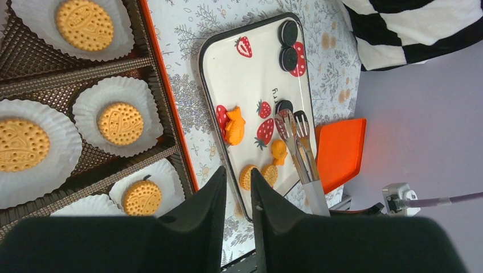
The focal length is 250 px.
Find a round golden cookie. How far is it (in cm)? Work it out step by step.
Position in the image: (24, 139)
Edge pixels: (25, 120), (25, 169)
Apparent size = 169 - 120 = 49 px
Physical size ~ 4.5 cm
Depth = focal length * physical size / apparent size = 250 * 4.5 / 49 = 23.0 cm
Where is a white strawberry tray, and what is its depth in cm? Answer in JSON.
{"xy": [247, 82], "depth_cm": 42.2}
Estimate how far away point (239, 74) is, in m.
0.406
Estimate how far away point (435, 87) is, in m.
0.693
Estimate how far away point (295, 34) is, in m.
0.470
